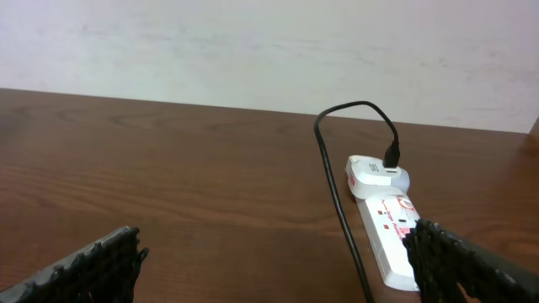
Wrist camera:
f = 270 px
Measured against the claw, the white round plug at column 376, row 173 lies right.
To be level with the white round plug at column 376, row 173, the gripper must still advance 0.220 m.
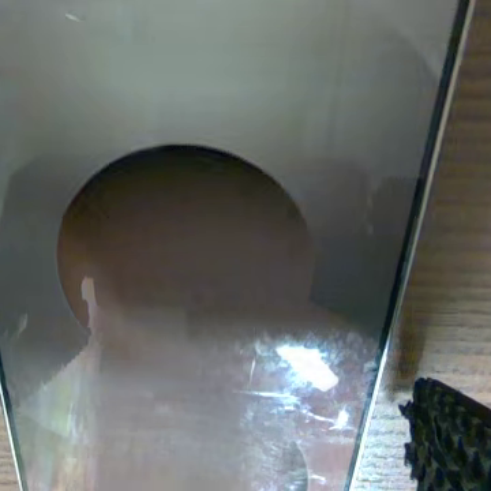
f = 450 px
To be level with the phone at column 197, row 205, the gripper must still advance 0.006 m.
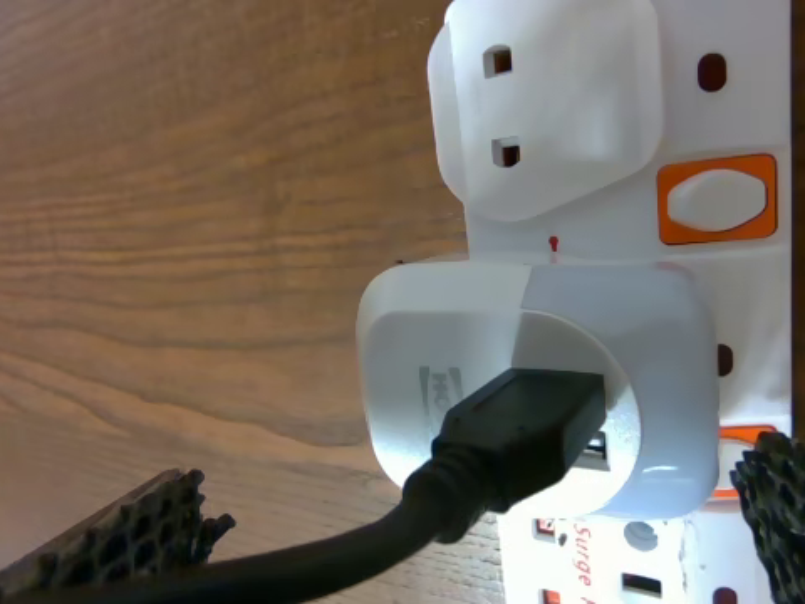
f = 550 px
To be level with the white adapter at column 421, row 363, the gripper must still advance 0.016 m.
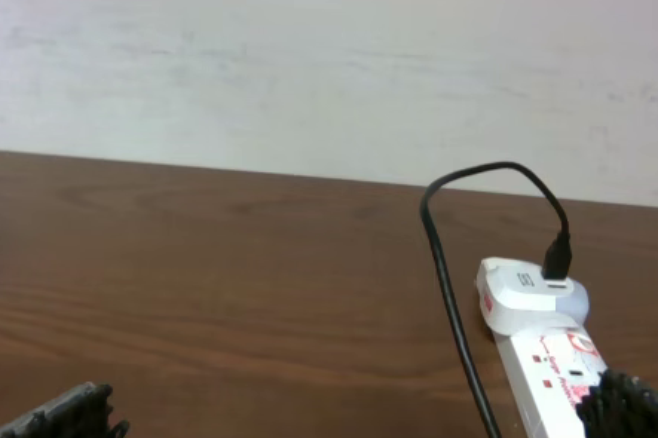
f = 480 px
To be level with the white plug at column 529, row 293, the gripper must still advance 0.218 m.
